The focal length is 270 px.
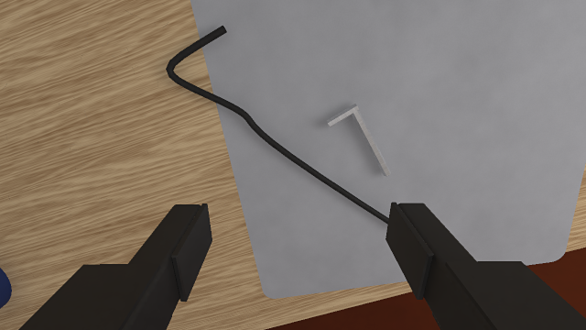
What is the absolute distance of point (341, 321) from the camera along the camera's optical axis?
0.660m

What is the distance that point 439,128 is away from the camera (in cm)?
24.7

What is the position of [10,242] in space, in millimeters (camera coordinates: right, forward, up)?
(-298, 282, -82)

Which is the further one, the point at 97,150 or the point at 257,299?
the point at 257,299

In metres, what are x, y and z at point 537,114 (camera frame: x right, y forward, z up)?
(0.222, 0.244, 0.046)

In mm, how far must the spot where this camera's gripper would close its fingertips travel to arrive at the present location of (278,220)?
164

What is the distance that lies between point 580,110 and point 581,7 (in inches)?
3.41

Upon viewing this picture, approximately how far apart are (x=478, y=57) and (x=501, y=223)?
174 millimetres

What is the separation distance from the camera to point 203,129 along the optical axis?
24.5cm

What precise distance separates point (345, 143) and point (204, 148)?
132 mm

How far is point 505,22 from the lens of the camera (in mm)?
218

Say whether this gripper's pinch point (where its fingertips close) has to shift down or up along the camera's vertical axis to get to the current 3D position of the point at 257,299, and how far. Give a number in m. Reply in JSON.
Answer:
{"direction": "down", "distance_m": 0.132}

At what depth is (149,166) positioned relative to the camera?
256mm

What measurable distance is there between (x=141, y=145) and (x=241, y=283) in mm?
183

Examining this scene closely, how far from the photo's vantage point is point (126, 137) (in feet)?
0.808

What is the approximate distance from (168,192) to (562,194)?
397mm

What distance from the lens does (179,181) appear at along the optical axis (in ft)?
0.858

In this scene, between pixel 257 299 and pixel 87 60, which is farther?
pixel 257 299

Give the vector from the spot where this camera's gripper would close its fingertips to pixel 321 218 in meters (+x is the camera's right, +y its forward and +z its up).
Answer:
(0.027, 0.160, -0.031)

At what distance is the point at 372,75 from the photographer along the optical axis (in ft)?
0.757

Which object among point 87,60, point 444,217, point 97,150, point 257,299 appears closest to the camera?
point 87,60

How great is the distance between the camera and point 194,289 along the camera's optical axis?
1.007 feet

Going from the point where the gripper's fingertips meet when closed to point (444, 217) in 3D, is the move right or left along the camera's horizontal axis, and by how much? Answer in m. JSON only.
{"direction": "right", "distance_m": 0.155}

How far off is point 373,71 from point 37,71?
284 mm

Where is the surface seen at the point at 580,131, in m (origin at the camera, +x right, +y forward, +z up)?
(0.269, 0.250, 0.031)

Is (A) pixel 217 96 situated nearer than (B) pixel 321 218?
Yes

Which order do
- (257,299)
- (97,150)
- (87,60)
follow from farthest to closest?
(257,299), (97,150), (87,60)
